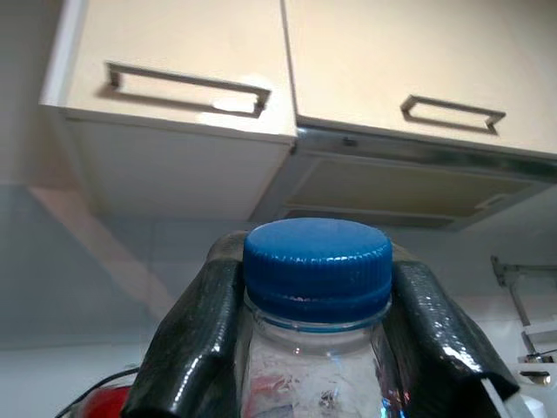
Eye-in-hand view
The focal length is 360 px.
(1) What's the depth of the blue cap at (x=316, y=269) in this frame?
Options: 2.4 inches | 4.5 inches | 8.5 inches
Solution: 2.4 inches
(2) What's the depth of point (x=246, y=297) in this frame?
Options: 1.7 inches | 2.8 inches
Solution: 2.8 inches
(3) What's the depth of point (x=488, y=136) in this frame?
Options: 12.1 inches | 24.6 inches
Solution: 24.6 inches
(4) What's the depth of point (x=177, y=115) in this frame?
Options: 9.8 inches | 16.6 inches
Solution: 16.6 inches
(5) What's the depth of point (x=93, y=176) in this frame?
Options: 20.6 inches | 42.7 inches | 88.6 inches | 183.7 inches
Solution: 20.6 inches
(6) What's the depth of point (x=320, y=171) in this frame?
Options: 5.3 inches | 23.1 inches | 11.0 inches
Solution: 23.1 inches
